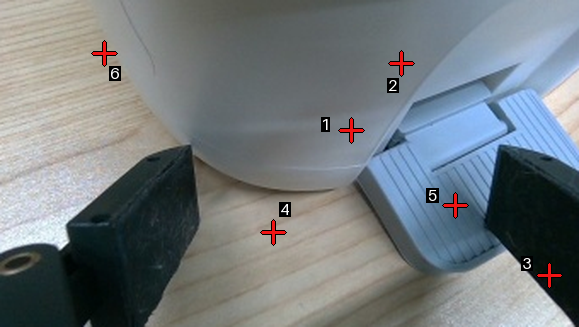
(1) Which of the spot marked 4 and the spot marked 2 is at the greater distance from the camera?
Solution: the spot marked 4
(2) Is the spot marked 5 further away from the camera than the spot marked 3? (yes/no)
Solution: yes
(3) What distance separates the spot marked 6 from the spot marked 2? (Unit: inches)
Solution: 4.2 inches
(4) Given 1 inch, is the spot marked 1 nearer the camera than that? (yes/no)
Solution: no
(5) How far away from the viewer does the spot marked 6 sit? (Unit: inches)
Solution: 5.0 inches
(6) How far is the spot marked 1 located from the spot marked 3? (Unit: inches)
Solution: 1.9 inches
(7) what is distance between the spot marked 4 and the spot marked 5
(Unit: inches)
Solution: 1.9 inches
